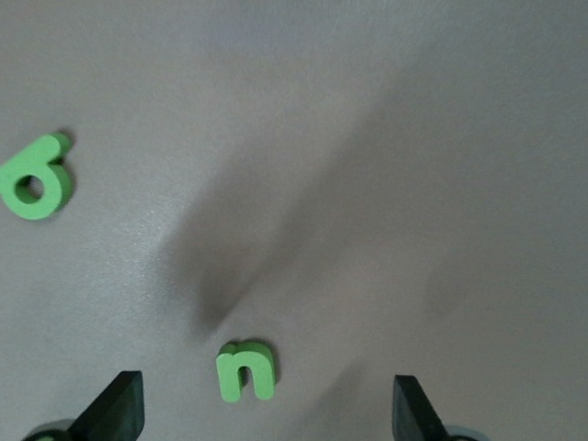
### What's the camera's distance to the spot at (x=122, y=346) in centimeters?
Looks like 18.4 cm.

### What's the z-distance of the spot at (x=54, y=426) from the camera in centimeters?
Roughly 18.4 cm.

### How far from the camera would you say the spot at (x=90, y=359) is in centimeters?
Somewhere near 18.6 cm.

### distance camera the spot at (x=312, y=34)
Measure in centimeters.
It's 15.7 cm away.

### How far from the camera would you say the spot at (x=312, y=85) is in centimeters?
Its depth is about 16.0 cm.

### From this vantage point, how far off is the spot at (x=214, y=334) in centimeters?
It's about 18.3 cm away.

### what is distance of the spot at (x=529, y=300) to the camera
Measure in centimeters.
Its depth is about 17.9 cm.

